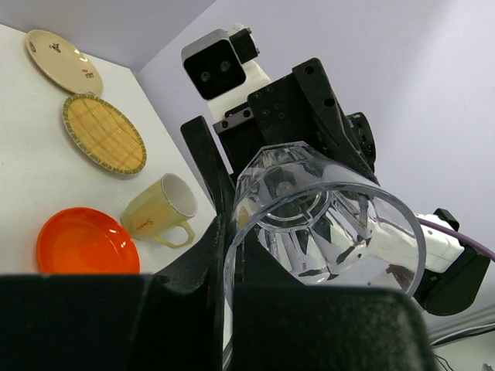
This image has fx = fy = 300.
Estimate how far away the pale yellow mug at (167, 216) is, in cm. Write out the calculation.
Actual size: about 11.6 cm
Opposite edges: (138, 239), (193, 197)
Size in the image = sqrt((193 - 138)^2 + (239 - 197)^2) = 69 px
Distance = focal length * actual size / size in the image = 300 * 11.6 / 69 = 50.4 cm
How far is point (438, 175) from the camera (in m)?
0.700
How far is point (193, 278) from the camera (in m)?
0.075
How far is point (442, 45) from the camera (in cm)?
66.1
